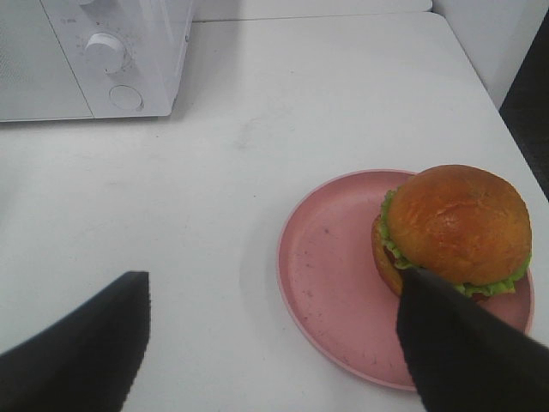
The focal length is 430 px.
the round pink plate at (330, 282) offset left or right of the gripper: 5.3 cm to the right
gripper advance needed to reach the round pink plate at (330, 282): 21.8 cm
